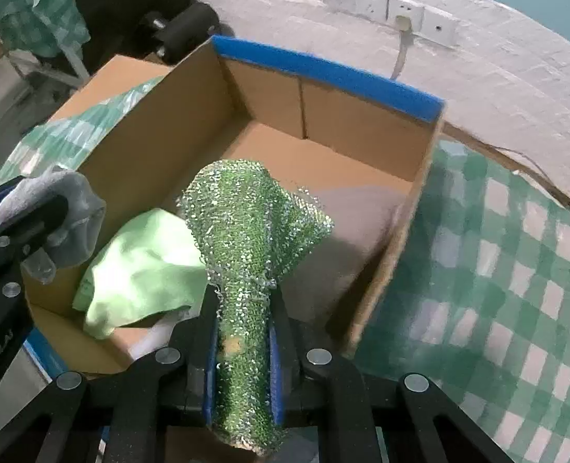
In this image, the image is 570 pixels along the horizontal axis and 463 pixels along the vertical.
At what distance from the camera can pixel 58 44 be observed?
49.9 centimetres

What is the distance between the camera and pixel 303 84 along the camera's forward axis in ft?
0.876

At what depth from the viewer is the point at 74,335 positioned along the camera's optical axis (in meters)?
0.228

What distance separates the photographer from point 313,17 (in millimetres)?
736

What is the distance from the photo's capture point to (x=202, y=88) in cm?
29.3

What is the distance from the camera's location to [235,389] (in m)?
0.082

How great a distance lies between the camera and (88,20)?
0.607 m

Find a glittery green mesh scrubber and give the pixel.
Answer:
(251, 232)

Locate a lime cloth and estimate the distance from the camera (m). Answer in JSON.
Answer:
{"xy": [147, 268], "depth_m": 0.249}

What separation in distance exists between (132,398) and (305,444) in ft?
0.667

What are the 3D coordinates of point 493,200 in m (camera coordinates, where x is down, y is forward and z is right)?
(-0.028, 0.274, 0.211)

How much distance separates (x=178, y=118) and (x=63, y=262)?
0.635 feet

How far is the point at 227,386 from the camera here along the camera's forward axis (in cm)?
8.2

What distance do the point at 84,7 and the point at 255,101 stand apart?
0.709 meters

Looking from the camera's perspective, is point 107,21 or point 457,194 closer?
point 457,194

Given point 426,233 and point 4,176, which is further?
point 4,176

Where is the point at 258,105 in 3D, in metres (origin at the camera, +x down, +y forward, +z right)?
(-0.135, 0.327, -0.026)

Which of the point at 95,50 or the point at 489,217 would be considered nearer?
the point at 489,217

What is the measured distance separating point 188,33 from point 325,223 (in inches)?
36.97
